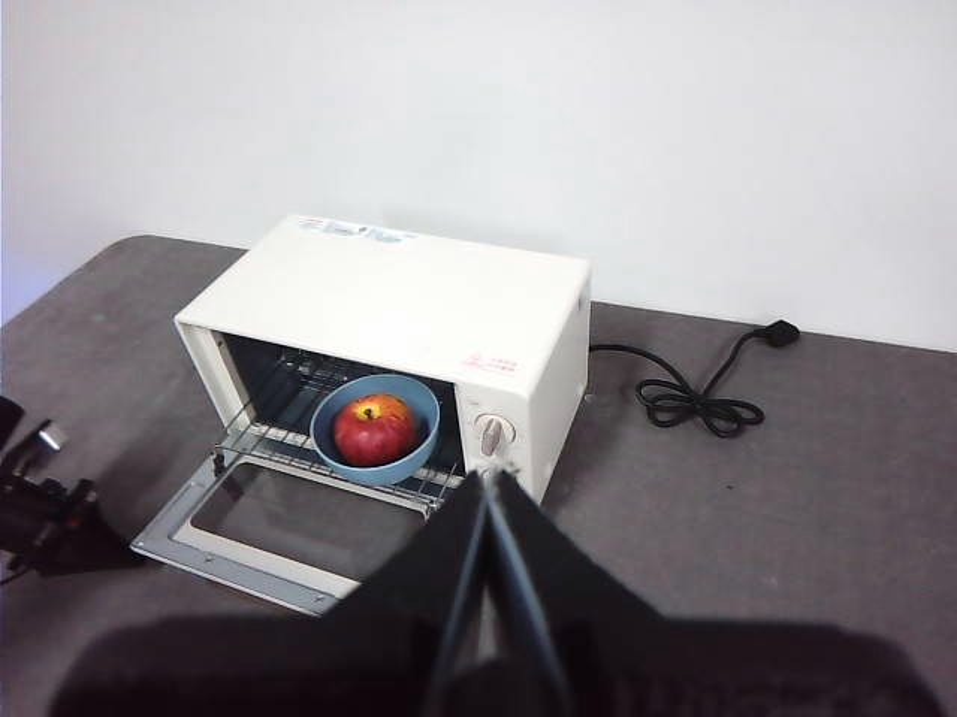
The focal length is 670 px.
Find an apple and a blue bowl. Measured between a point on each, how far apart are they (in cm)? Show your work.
Apple: pixel (374, 429), depth ≈ 60.5 cm
Blue bowl: pixel (413, 392), depth ≈ 63.2 cm
Gap in the image plane ≈ 4.5 cm
Depth gap = 63.2 − 60.5 = 2.7 cm
Straight-line distance = √(gap in the image plane² + depth gap²) = √(4.5² + 2.7²) = 5.2 cm
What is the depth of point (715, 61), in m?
0.705
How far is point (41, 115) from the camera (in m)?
1.041
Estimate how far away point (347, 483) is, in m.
0.733
